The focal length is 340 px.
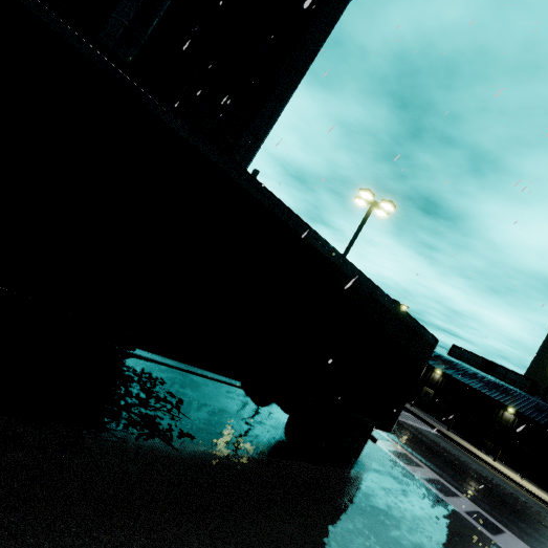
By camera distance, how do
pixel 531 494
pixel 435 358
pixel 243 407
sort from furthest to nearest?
pixel 435 358 → pixel 531 494 → pixel 243 407

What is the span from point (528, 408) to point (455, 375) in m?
7.66

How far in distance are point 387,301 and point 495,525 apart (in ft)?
31.7

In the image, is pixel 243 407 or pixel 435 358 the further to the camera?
pixel 435 358

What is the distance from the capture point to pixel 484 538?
951cm

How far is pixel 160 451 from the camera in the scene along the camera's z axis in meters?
4.81

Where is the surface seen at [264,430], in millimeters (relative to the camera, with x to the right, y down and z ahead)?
(-227, 3546, 7755)

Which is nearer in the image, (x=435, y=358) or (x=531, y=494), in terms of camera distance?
(x=531, y=494)

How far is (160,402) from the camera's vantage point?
6.14 metres

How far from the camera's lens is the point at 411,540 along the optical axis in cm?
677

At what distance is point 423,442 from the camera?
64.2ft

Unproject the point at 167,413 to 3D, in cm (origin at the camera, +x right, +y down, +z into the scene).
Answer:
(-188, 243, 592)

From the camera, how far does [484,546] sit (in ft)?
29.1

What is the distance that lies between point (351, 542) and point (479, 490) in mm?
13781

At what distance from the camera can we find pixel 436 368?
44.7 meters

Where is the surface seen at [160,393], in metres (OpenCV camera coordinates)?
(-2.19, 2.30, 6.49)

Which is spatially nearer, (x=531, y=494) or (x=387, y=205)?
(x=387, y=205)

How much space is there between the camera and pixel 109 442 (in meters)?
4.35

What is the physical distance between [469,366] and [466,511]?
4571 centimetres

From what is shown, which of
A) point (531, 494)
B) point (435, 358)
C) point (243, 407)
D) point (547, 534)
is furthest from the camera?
point (435, 358)

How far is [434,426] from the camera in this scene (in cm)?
2998

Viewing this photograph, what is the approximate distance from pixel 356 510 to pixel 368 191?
47.5 ft

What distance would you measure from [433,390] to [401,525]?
48331 millimetres
